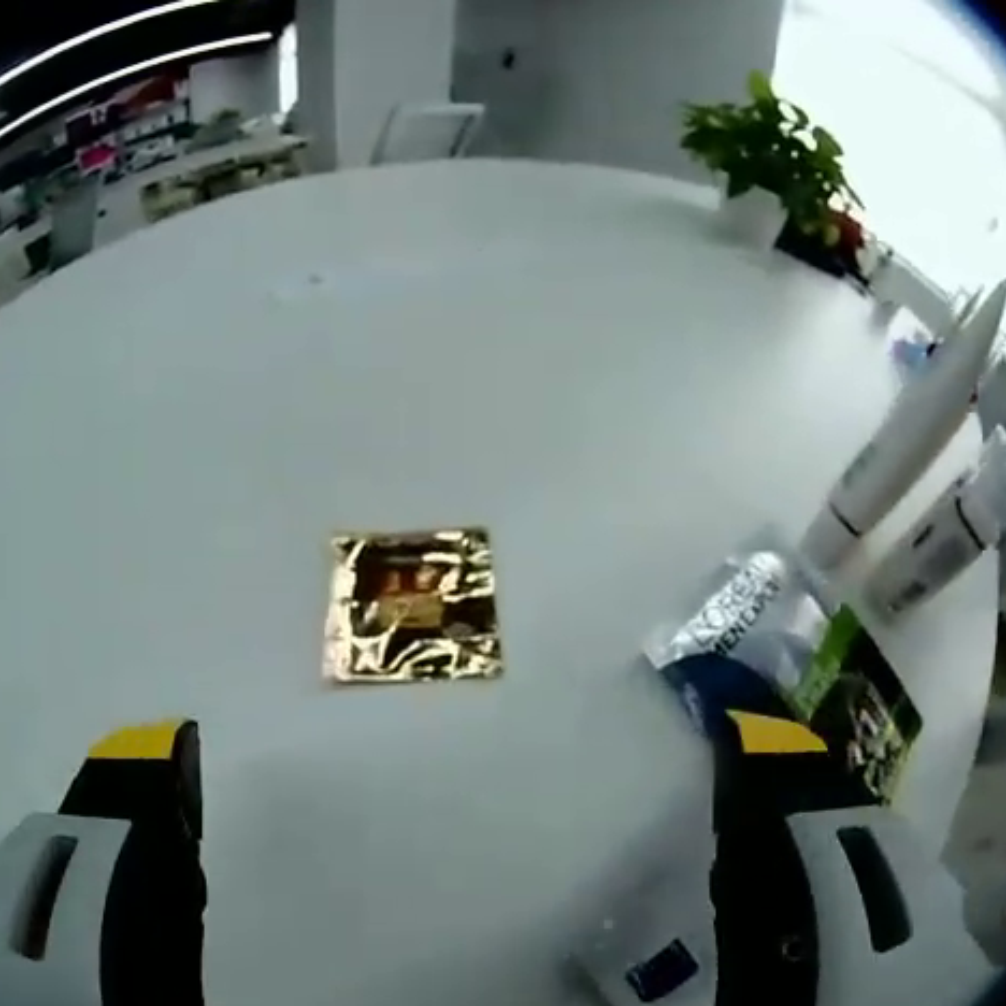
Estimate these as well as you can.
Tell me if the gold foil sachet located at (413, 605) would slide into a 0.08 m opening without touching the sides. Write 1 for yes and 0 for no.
1
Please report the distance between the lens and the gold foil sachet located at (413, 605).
0.167 m
